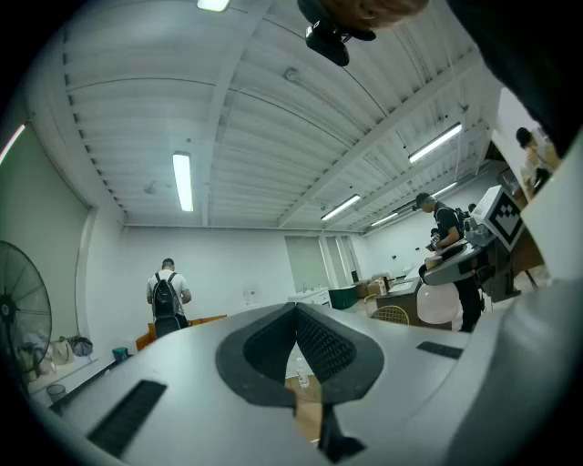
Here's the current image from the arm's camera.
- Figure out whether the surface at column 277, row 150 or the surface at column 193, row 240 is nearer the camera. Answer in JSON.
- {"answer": "surface at column 277, row 150"}
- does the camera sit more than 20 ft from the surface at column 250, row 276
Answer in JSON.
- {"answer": false}
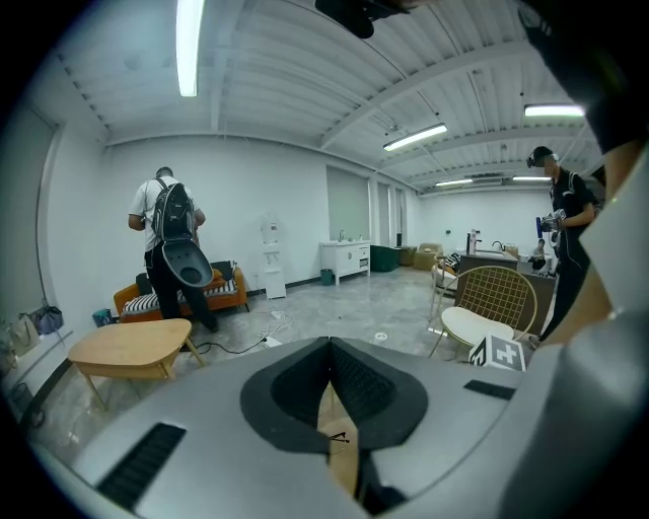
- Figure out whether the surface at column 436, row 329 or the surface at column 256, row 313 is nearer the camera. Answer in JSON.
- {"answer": "surface at column 436, row 329"}
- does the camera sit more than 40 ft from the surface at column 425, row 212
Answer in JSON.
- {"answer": false}
